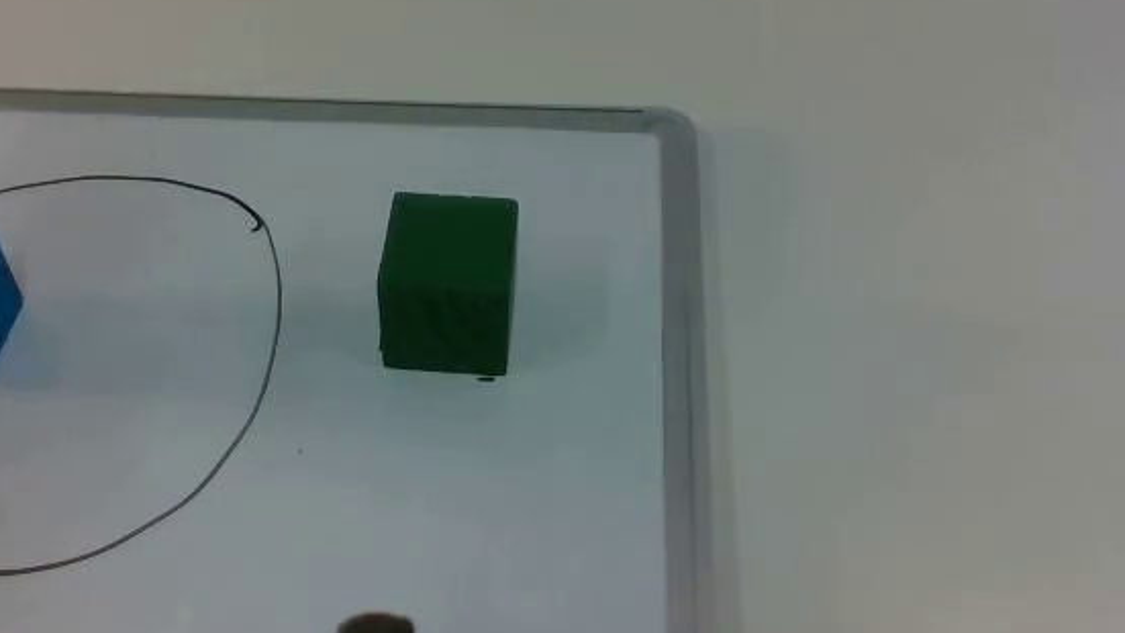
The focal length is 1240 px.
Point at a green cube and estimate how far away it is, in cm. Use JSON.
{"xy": [446, 272], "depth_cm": 45.3}
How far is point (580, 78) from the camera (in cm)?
61.2
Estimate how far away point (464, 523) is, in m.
0.440
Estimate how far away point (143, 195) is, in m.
0.561
